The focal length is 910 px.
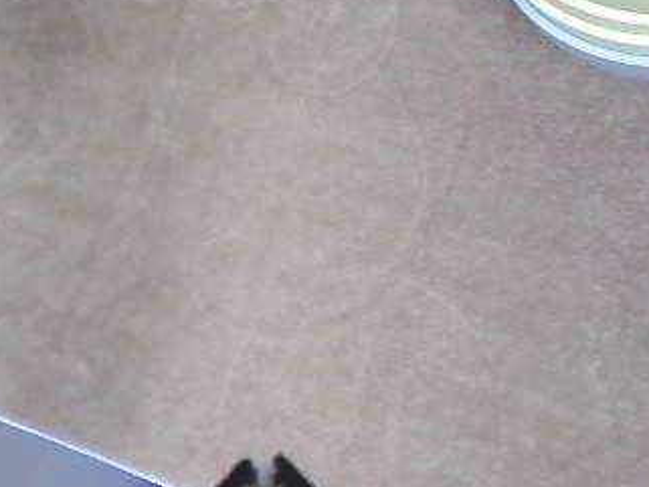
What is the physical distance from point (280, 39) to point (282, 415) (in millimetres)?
167

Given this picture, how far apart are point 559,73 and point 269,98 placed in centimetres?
12.1

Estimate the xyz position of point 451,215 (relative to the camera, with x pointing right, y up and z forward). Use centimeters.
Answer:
(5.0, 1.1, 36.8)

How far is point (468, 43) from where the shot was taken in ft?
1.263

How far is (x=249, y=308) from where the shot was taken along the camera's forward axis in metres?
0.385

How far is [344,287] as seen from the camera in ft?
1.228

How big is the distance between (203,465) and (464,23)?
0.213m

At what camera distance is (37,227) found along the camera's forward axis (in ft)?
1.407

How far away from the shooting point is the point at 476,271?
0.359 metres

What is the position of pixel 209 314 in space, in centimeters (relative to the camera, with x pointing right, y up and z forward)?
(-5.0, -3.1, 39.0)

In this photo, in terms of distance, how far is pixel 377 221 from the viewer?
14.85 inches

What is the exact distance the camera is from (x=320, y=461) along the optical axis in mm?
359

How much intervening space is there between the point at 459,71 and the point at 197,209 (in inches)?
4.96

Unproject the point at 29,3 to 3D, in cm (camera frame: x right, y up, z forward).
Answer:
(-14.9, 12.2, 46.3)

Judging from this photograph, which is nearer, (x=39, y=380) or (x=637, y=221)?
(x=637, y=221)

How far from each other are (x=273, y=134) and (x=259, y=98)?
1.9cm

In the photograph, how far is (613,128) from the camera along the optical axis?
1.171 feet

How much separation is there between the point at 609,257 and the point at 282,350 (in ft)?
0.433

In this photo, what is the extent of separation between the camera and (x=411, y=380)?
14.00 inches

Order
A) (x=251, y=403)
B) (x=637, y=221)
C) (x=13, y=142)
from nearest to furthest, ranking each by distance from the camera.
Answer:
(x=637, y=221) < (x=251, y=403) < (x=13, y=142)

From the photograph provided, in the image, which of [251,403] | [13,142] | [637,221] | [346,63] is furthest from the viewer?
[13,142]

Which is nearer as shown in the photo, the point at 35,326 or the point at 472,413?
the point at 472,413

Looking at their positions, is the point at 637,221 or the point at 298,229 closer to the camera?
the point at 637,221
